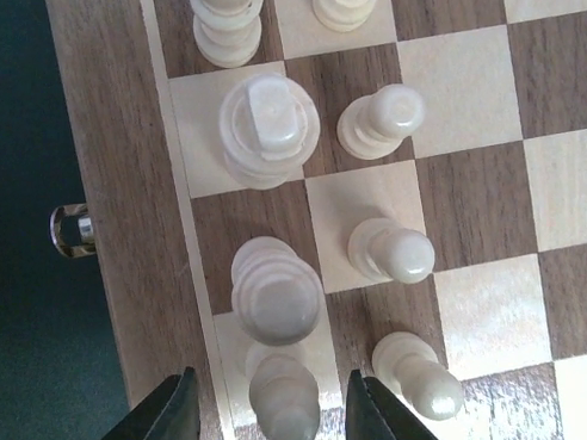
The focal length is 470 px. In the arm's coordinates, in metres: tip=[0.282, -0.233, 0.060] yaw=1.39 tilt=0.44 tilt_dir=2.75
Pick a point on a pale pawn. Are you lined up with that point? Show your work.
Pale pawn: at (406, 364)
Going straight down, the gripper lands at: (273, 400)
Gap right in the picture ~ 0.032 m
Gap up in the picture ~ 0.003 m
Picture right, in the arm's axes = (cos(yaw), sin(yaw)) = (cos(1.39), sin(1.39)) = (0.180, 0.984)
Picture up, in the arm's axes = (-sin(yaw), cos(yaw)) = (-0.984, 0.180)
Move = gap right * picture right + gap up * picture up = 0.032 * (0.180, 0.984) + 0.003 * (-0.984, 0.180) = (0.003, 0.032) m
Goal = tip + move = (0.282, -0.233) + (0.003, 0.032) = (0.285, -0.201) m
Length of the move = sqrt(0.003**2 + 0.032**2) = 0.032 m
Lined up (within 0.02 m)? 0.032 >= 0.02, so no
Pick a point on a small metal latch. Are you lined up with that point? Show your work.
Small metal latch: at (69, 211)
Going straight down, the gripper lands at: (273, 400)
Gap right in the picture ~ -0.053 m
Gap up in the picture ~ 0.039 m
Picture right, in the arm's axes = (cos(yaw), sin(yaw)) = (cos(1.39), sin(1.39)) = (0.180, 0.984)
Picture up, in the arm's axes = (-sin(yaw), cos(yaw)) = (-0.984, 0.180)
Move = gap right * picture right + gap up * picture up = -0.053 * (0.180, 0.984) + 0.039 * (-0.984, 0.180) = (-0.048, -0.045) m
Goal = tip + move = (0.282, -0.233) + (-0.048, -0.045) = (0.234, -0.278) m
Length of the move = sqrt((-0.048)**2 + (-0.045)**2) = 0.066 m
Lined up (within 0.02 m)? 0.066 >= 0.02, so no
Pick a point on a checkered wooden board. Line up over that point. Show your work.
Checkered wooden board: at (527, 68)
Going straight down, the gripper lands at: (273, 400)
Gap right in the picture ~ 0.069 m
Gap up in the picture ~ 0.078 m
Picture right, in the arm's axes = (cos(yaw), sin(yaw)) = (cos(1.39), sin(1.39)) = (0.180, 0.984)
Picture up, in the arm's axes = (-sin(yaw), cos(yaw)) = (-0.984, 0.180)
Move = gap right * picture right + gap up * picture up = 0.069 * (0.180, 0.984) + 0.078 * (-0.984, 0.180) = (-0.064, 0.082) m
Goal = tip + move = (0.282, -0.233) + (-0.064, 0.082) = (0.218, -0.151) m
Length of the move = sqrt((-0.064)**2 + 0.082**2) = 0.104 m
Already lined up (within 0.02 m)? 0.104 >= 0.02, so no
